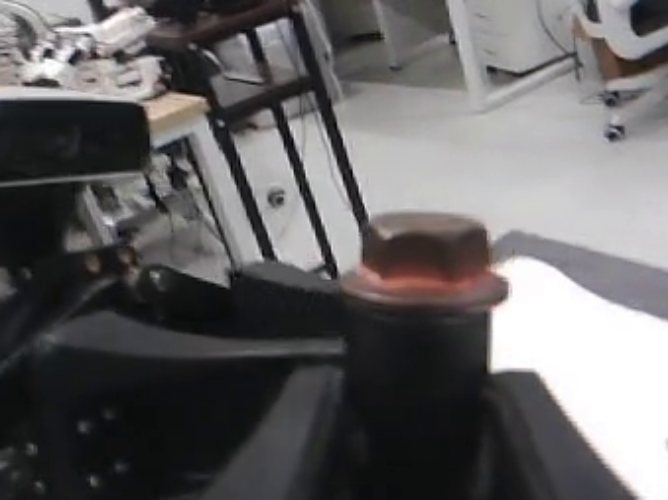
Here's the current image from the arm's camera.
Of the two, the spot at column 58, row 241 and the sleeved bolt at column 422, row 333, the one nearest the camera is the sleeved bolt at column 422, row 333.
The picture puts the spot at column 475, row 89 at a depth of 4.11m.
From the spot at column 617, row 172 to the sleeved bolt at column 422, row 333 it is 3.01m.
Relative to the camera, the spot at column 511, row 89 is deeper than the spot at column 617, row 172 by 1.13m.
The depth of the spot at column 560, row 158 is 3.22m.
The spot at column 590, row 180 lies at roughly 2.99m from the camera.
